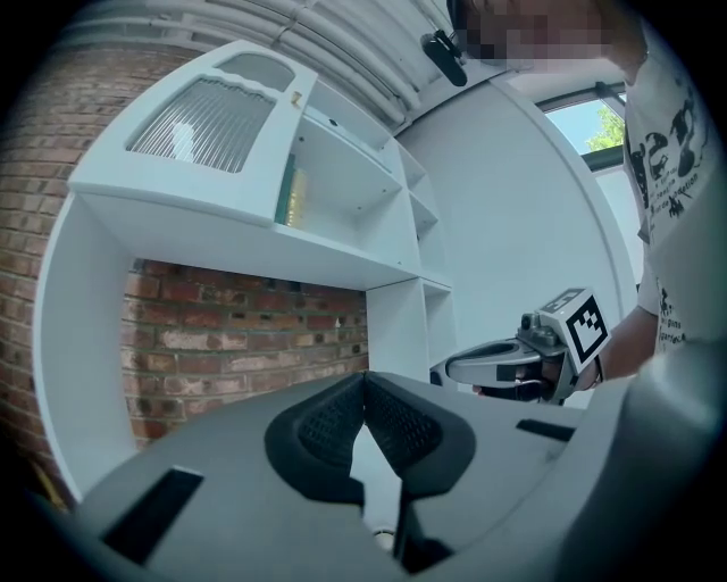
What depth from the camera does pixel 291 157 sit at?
0.358 m

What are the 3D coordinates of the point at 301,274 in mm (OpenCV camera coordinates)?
(-161, -37, 441)

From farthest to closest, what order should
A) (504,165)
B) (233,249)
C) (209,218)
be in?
(504,165), (233,249), (209,218)

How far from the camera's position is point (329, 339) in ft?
2.074

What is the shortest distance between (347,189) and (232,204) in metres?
0.474

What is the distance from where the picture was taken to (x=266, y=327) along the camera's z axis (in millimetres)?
485

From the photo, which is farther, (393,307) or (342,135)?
(393,307)

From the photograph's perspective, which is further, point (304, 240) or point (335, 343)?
point (335, 343)

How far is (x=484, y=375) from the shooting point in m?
0.156

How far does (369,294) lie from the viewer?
65.5 cm

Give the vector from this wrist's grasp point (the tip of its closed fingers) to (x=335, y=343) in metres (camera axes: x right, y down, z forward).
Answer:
(-0.112, 0.162, 0.535)

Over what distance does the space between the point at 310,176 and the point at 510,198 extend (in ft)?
2.823

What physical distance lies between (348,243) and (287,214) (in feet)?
1.122

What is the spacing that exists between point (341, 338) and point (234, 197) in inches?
23.27

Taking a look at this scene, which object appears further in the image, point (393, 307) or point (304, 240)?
point (393, 307)

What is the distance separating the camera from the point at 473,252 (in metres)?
0.709

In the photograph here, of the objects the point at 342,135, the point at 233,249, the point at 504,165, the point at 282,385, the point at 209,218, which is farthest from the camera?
the point at 504,165

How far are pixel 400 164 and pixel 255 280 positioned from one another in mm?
677

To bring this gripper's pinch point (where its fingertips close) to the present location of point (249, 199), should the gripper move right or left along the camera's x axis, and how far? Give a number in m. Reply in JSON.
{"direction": "left", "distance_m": 0.160}

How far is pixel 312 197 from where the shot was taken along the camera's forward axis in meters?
0.585

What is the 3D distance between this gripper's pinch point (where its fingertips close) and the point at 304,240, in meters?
0.230

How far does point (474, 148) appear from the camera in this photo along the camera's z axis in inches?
28.34

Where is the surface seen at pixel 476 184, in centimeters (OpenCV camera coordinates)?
(58.4, -53.3, 71.4)

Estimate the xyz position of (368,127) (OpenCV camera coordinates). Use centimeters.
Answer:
(2.5, -67.5, 57.0)

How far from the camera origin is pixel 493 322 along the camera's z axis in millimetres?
613

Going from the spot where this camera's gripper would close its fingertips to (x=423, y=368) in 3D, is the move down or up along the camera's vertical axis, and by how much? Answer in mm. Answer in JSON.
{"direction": "down", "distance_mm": 181}

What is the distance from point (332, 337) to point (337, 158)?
0.609 m
